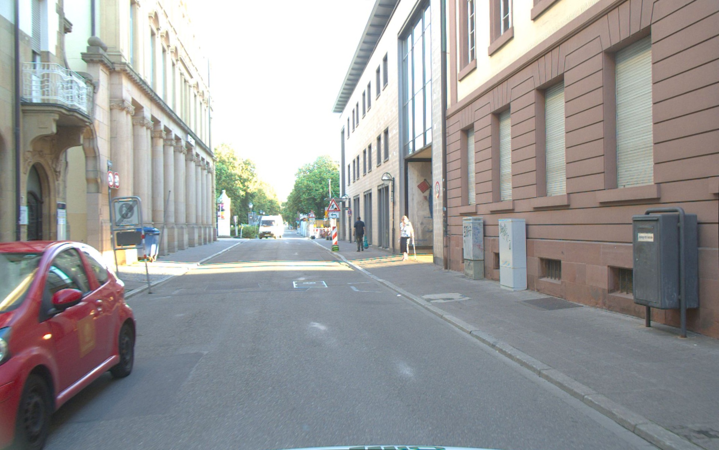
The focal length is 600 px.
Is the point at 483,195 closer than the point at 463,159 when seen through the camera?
Yes

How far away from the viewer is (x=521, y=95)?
13.3 meters

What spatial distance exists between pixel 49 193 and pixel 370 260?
12.7 metres

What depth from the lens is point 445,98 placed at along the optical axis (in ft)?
65.7

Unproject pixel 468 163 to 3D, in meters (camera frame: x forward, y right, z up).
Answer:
(17.96, 3.05, 1.63)

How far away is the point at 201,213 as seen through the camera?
46916 mm

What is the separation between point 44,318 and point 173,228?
29.7 meters

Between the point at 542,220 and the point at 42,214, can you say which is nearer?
the point at 542,220

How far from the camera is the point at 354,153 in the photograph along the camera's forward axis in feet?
147

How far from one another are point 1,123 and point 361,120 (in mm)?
28887

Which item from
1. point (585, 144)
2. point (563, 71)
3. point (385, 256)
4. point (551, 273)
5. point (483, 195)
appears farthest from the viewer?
point (385, 256)

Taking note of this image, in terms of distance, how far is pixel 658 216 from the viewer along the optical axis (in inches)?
300

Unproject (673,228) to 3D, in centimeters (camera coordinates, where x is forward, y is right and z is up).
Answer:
(754, 384, -8)

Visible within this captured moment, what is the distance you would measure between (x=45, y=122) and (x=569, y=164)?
38.9ft

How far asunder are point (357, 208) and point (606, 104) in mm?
34267

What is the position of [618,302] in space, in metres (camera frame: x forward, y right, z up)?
(9.50, 3.98, -1.21)

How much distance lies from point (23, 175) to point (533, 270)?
39.0 ft

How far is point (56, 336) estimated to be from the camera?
4624mm

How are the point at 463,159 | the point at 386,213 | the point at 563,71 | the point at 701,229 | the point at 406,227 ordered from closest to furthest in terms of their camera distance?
the point at 701,229
the point at 563,71
the point at 463,159
the point at 406,227
the point at 386,213

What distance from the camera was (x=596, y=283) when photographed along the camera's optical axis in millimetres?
10178

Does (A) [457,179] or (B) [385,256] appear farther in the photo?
(B) [385,256]

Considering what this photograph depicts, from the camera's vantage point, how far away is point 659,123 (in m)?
8.47

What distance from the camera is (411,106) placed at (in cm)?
2559
